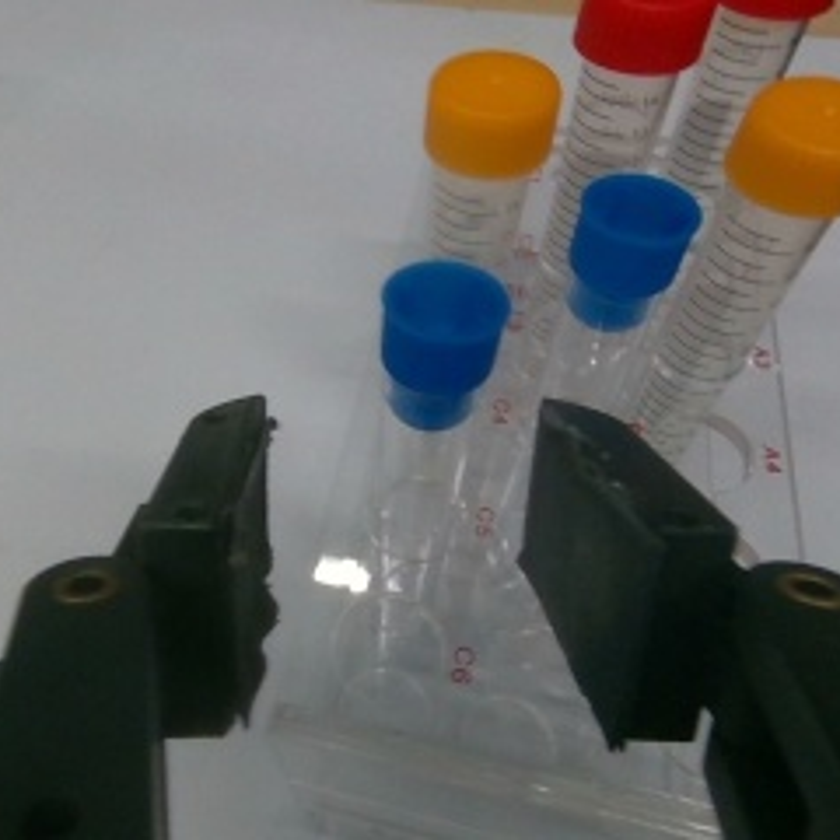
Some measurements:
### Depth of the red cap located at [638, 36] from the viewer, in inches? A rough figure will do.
Roughly 5 in from the viewpoint.

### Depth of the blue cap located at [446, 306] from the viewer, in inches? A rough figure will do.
Roughly 4 in from the viewpoint.

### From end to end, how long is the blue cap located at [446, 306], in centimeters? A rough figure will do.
I'd guess 2 cm.

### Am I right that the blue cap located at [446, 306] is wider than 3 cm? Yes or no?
no

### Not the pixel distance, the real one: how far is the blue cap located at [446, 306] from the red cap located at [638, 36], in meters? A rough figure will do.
Looks like 0.06 m.

